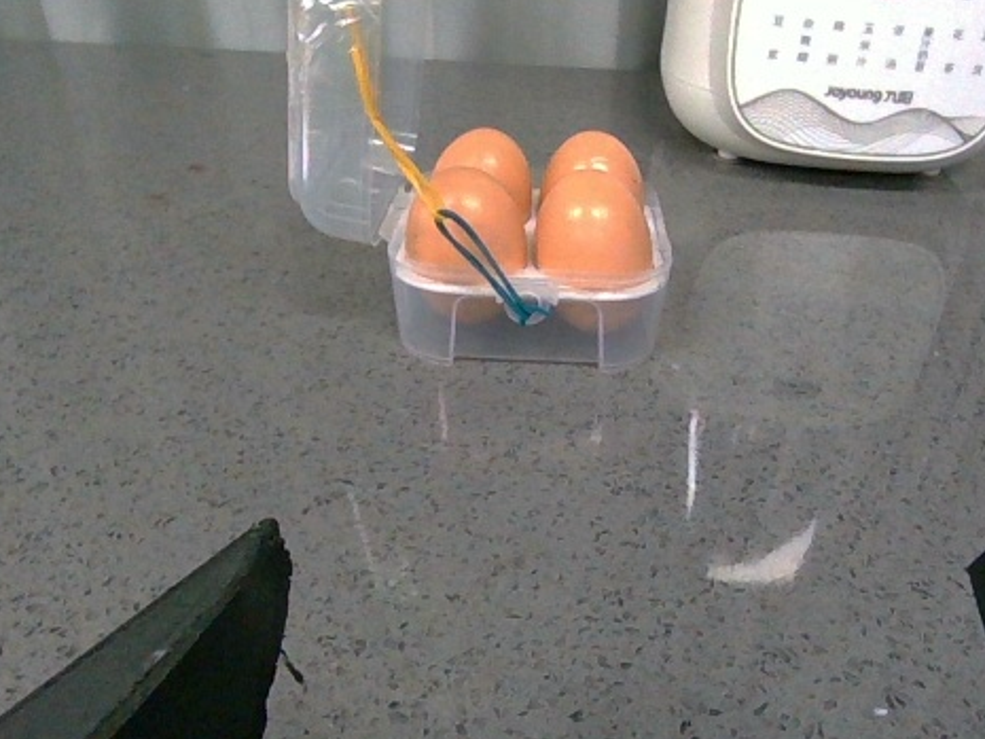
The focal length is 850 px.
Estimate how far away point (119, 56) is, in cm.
67.4
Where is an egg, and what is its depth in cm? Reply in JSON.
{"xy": [488, 151], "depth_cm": 31.7}
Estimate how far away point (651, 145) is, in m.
0.534
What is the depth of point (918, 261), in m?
0.401
